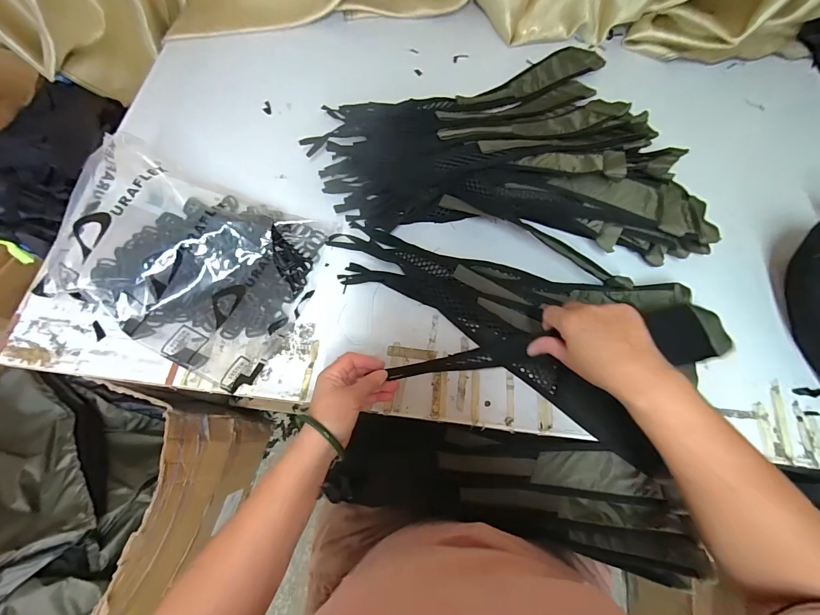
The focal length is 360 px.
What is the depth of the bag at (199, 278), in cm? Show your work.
Edges: (64, 216), (298, 318)
Real size ≈ 36.0 cm
Size in the image = √((298 − 64)² + (318 − 216)²) = 255 px
Depth = focal length × real size ÷ size in the image = 360 × 36.0 ÷ 255 = 50.8 cm
